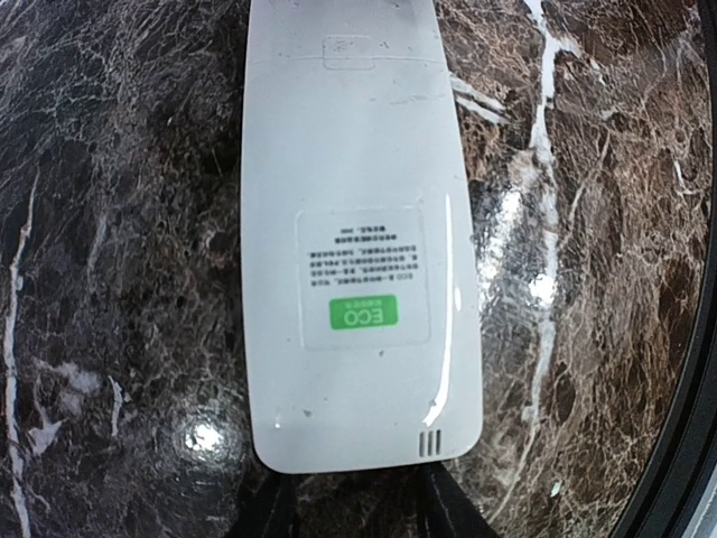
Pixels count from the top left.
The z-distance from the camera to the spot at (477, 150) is 10.7 centimeters.
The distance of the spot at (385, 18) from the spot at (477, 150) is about 4.7 centimeters.
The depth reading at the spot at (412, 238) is 8.5 centimeters.
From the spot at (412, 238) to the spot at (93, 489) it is 12.2 centimeters.
